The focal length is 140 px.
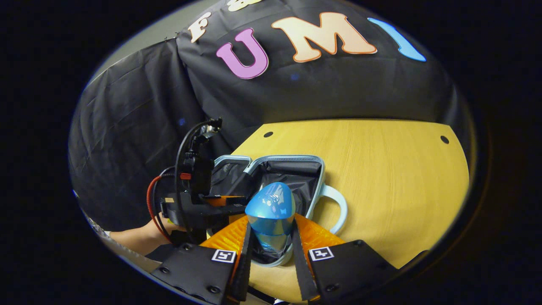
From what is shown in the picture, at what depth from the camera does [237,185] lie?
0.362m

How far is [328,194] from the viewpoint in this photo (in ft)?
0.932

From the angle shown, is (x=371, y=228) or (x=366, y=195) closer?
(x=371, y=228)

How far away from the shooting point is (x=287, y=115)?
2.269 feet

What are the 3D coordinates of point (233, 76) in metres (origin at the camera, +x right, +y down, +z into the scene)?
(-0.213, -0.495, 0.605)

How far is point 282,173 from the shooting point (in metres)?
0.427

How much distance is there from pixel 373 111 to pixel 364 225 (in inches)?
20.73

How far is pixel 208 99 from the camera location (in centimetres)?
80.6

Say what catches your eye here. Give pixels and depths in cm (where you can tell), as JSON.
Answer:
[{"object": "yellow wood-grain desk", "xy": [381, 169], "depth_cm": 30.3}, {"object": "rounded carry handle", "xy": [336, 207]}, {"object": "glossy blue bottle", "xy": [270, 212], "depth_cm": 8.8}]

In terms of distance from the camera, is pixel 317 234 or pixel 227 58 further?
pixel 227 58

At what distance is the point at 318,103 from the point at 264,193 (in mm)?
593

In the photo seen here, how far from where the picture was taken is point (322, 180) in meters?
0.296

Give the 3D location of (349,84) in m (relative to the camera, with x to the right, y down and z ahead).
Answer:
(0.321, -0.333, 0.416)

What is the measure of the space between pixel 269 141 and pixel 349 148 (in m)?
0.382

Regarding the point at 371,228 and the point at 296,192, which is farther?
the point at 296,192

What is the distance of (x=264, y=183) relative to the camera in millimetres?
433

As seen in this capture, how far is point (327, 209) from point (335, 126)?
440 mm

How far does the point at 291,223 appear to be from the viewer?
100 millimetres
